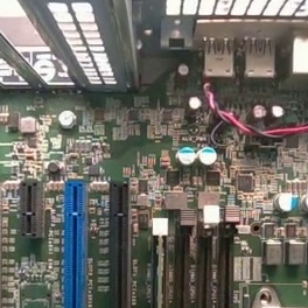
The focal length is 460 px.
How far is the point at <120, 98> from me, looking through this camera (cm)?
About 22.2 centimeters.
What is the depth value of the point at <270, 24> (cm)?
About 19.0 centimeters.
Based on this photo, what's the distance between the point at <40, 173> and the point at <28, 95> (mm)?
About 38 millimeters.
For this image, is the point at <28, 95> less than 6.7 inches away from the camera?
No.
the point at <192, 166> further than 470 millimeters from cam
No.
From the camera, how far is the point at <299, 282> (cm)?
About 21.1 centimeters.
